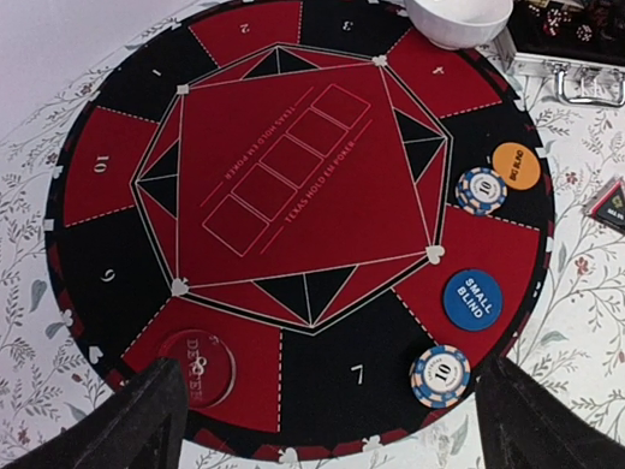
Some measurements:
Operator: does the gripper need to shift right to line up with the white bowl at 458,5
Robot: yes
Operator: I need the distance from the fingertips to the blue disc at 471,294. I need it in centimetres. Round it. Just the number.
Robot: 23
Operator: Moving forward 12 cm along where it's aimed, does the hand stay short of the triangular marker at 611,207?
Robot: yes
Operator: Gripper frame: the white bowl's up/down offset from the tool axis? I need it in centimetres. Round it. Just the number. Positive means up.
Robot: 8
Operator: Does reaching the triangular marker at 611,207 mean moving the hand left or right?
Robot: right
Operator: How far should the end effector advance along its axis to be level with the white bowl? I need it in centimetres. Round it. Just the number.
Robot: 39
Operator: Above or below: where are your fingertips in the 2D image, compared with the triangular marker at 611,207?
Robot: below
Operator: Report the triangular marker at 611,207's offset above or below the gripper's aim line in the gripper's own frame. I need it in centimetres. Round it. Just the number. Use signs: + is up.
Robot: -8
